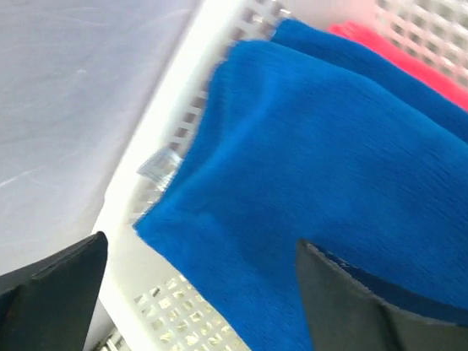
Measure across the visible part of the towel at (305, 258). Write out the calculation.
Actual span ≈ 14.1 cm
Edges: (249, 344), (407, 104)
Span in pixels = √((407 - 249)² + (344 - 104)²) = 287 px
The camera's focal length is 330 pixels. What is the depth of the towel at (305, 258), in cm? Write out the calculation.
Depth = focal length · actual span / span in pixels = 330 · 14.1 / 287 = 16.2 cm
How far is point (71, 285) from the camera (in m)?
0.113
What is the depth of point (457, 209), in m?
0.122
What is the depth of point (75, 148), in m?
0.195
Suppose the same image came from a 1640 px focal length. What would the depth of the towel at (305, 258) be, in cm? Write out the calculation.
Depth = focal length · actual span / span in pixels = 1640 · 14.1 / 287 = 80.6 cm
